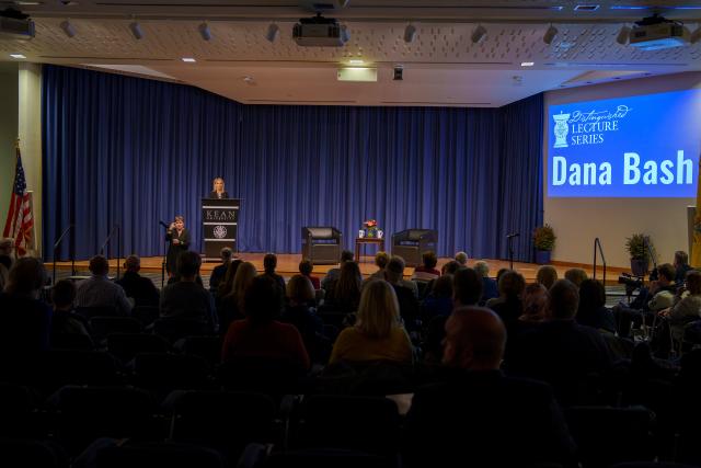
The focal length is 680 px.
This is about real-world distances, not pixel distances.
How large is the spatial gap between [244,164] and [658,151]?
9.96 metres

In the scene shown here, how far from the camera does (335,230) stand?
47.2ft

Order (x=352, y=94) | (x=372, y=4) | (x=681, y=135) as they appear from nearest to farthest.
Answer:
1. (x=372, y=4)
2. (x=681, y=135)
3. (x=352, y=94)

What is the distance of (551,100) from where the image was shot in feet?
50.1

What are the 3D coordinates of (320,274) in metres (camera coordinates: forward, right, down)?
(13.05, -0.58, 0.78)

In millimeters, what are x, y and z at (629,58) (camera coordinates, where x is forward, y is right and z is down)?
(10227, 4190, -2634)

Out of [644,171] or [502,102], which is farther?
[502,102]

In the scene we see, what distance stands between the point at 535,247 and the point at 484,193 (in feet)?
8.29

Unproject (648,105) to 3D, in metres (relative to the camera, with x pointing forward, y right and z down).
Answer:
(12.82, 5.62, -2.41)

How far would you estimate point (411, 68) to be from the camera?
11.9m

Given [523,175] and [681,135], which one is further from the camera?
[523,175]

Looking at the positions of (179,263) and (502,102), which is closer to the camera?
(179,263)

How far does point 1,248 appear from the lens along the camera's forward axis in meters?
7.10

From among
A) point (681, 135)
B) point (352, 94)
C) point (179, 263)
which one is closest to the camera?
point (179, 263)

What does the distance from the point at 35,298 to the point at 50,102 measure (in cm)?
1066

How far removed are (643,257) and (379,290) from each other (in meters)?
10.5

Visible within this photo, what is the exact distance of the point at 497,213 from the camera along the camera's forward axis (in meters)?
17.3

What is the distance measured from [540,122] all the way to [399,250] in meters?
4.57

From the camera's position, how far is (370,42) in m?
9.57

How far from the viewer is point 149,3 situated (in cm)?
815

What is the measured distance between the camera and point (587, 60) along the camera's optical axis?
10.4m

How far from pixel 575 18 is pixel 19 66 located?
985cm

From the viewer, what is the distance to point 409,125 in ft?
57.8
